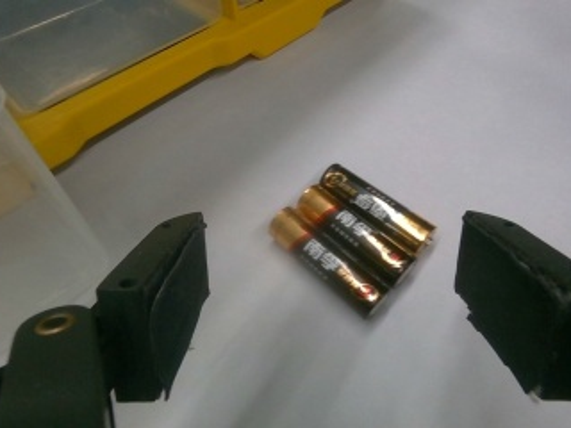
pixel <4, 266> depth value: 5.7 in
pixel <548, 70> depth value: 8.8 in
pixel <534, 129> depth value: 7.6 in
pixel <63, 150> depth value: 6.5 in
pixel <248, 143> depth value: 7.3 in
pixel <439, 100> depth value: 8.1 in
